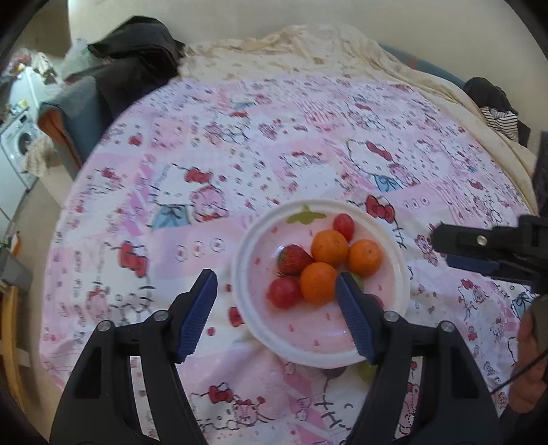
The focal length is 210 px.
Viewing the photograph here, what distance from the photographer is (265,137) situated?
0.374m

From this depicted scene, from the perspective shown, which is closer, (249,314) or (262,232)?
(249,314)

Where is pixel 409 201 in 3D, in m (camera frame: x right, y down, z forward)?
(0.209, -0.029, 0.280)

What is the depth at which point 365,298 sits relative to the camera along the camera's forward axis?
8.7 cm

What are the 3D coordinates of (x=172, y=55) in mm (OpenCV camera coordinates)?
(-500, -793, 698)

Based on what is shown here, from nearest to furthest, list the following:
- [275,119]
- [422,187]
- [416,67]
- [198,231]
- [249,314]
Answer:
[249,314], [198,231], [422,187], [275,119], [416,67]

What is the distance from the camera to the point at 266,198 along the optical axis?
0.275 metres

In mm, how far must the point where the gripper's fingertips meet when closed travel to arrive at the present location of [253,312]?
77

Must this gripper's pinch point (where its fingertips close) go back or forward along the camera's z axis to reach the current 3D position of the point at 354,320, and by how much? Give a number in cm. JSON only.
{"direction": "back", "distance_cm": 4.6}

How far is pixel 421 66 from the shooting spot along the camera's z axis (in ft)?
2.256

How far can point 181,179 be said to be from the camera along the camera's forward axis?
289 mm

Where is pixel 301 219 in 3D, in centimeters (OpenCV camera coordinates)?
(3.3, -0.1, 26.3)

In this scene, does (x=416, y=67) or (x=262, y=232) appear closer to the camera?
(x=262, y=232)

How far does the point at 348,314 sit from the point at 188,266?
181mm

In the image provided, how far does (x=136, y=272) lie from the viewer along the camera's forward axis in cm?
18.9

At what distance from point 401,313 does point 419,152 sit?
1.173 ft

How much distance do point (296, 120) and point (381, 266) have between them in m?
0.337

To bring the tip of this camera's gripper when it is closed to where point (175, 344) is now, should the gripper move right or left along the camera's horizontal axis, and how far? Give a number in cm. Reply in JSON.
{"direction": "left", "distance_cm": 3.6}

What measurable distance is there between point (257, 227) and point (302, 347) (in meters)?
0.138

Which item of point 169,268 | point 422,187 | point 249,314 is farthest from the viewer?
point 422,187

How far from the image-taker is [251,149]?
0.346m

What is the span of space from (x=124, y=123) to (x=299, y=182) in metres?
0.349

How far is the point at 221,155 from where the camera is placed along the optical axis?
0.328 meters

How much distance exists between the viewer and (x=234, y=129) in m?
0.382

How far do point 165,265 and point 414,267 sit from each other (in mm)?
301

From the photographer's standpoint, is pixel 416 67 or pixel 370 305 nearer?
pixel 370 305

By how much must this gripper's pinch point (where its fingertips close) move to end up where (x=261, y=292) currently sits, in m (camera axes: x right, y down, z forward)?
(-0.014, 0.040, 0.079)
